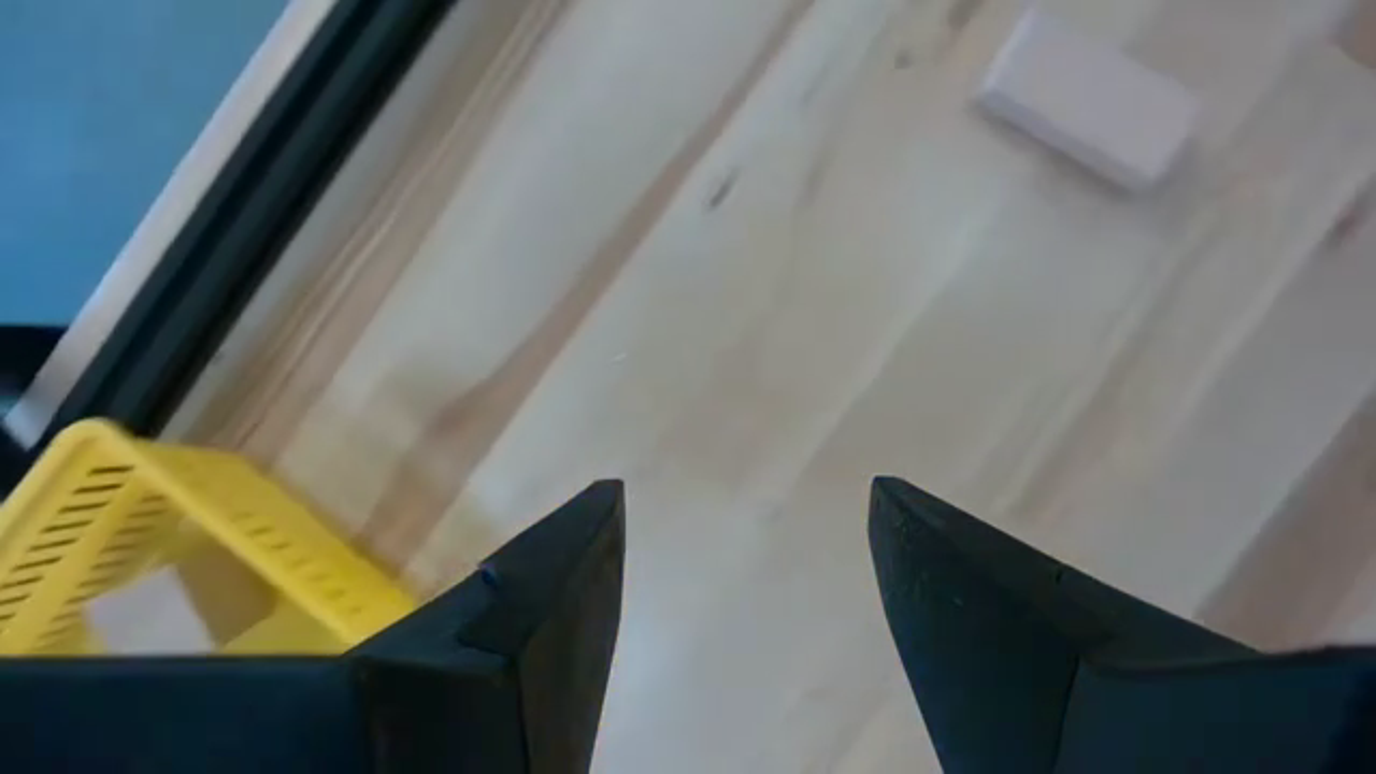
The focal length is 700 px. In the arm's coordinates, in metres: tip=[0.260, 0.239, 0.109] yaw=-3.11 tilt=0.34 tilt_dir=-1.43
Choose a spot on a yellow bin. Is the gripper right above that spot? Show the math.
Yellow bin: pixel (102, 502)
Spot straight below the gripper: (740, 449)
Error right in the picture ≈ -0.182 m
Error up in the picture ≈ -0.011 m
Picture right, in the arm's axes = (cos(yaw), sin(yaw)) = (cos(-3.11), sin(-3.11)) = (-1.000, -0.032)
Picture up, in the arm's axes = (-sin(yaw), cos(yaw)) = (0.032, -1.000)
Move = error right * picture right + error up * picture up = -0.182 * (-1.000, -0.032) + (-0.011) * (0.032, -1.000) = (0.182, 0.017) m
Goal = tip + move = (0.260, 0.239) + (0.182, 0.017) = (0.442, 0.256) m
Distance to move = sqrt(0.182^2 + 0.017^2) = 0.183 m
Lined up (within 0.02 m)? 0.183 >= 0.02, so no
